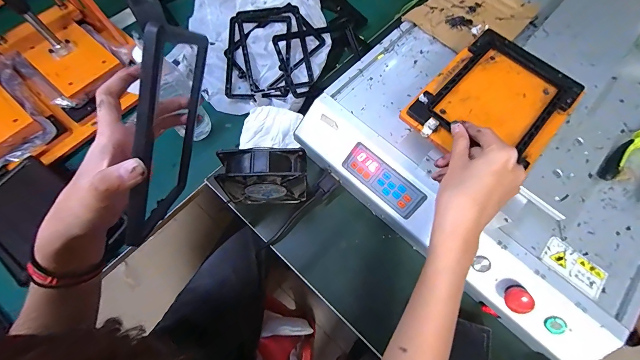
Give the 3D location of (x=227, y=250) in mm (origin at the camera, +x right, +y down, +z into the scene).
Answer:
(-206, 156, 650)

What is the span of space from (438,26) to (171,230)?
3.773 feet

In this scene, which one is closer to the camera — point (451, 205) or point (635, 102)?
point (451, 205)

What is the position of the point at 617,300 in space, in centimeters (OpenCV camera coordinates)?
(33.7, 13.6, 33.3)

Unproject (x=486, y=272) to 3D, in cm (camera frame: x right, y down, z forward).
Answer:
(20.7, 11.6, 36.7)

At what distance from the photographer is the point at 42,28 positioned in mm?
471

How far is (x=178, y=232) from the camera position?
3.894 ft

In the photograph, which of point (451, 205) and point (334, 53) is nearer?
point (451, 205)

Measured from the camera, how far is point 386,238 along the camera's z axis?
470 mm

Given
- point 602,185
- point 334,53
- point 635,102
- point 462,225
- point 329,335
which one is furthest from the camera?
point 329,335

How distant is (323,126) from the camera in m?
0.42

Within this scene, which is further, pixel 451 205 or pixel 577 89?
pixel 577 89

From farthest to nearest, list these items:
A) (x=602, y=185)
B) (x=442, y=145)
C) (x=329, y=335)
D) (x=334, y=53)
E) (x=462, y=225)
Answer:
(x=329, y=335), (x=334, y=53), (x=602, y=185), (x=442, y=145), (x=462, y=225)

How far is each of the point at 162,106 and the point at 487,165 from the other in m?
0.32

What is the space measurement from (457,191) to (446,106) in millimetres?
137

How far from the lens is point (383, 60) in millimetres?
455

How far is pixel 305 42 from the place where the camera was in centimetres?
55.5

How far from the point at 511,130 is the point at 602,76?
197 mm

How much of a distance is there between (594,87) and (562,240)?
22.8 centimetres

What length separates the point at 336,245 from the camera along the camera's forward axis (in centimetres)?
47.1

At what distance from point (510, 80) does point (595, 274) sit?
253 mm

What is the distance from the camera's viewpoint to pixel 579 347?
333mm

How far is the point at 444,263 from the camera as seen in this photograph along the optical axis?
0.27 m
